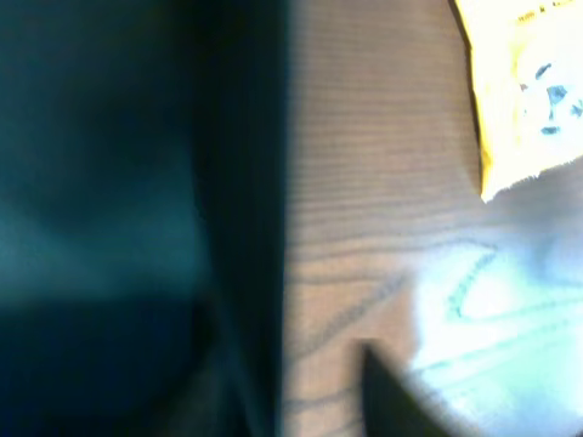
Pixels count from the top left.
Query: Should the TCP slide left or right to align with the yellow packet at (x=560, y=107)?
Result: right
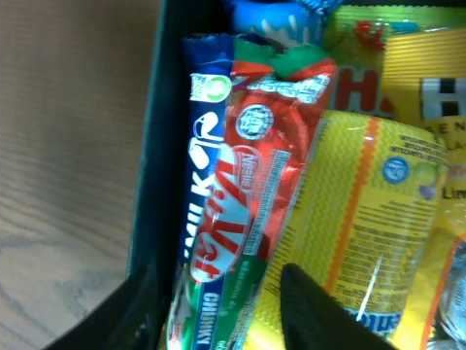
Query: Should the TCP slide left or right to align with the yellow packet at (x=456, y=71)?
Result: right
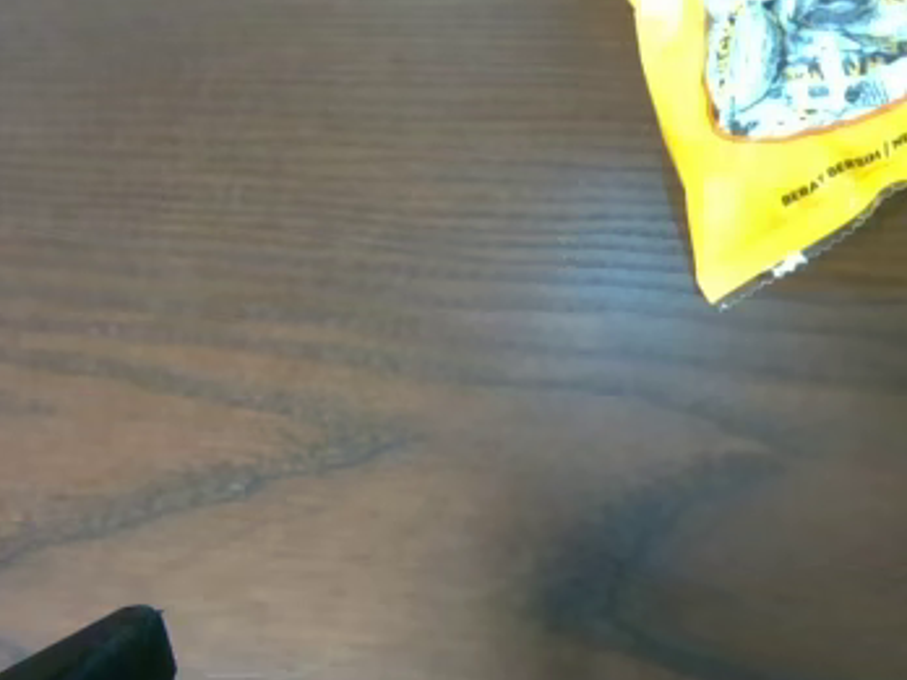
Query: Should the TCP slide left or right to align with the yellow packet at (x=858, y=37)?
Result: right
